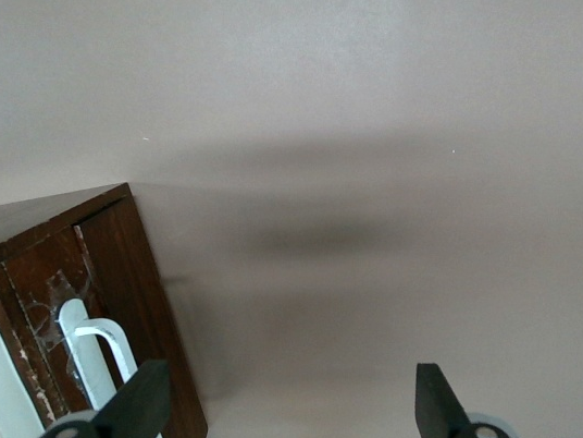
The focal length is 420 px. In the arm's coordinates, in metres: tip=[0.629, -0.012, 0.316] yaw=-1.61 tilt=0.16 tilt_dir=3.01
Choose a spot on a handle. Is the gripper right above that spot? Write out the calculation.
Handle: pixel (81, 329)
Spot straight below the gripper: (310, 170)
Offset right in the image ≈ -0.182 m
Offset up in the image ≈ -0.092 m
Image right, in the arm's axes = (cos(yaw), sin(yaw)) = (cos(-1.61), sin(-1.61)) = (-0.039, -0.999)
Image up, in the arm's axes = (-sin(yaw), cos(yaw)) = (0.999, -0.039)
Move = offset right × image right + offset up × image up = -0.182 × (-0.039, -0.999) + (-0.092) × (0.999, -0.039) = (-0.085, 0.185) m
Target = tip + move = (0.629, -0.012) + (-0.085, 0.185) = (0.544, 0.173) m
Length of the move = √((-0.085)² + 0.185²) = 0.204 m
Lined up (within 0.02 m)? 0.204 ≥ 0.02, so no
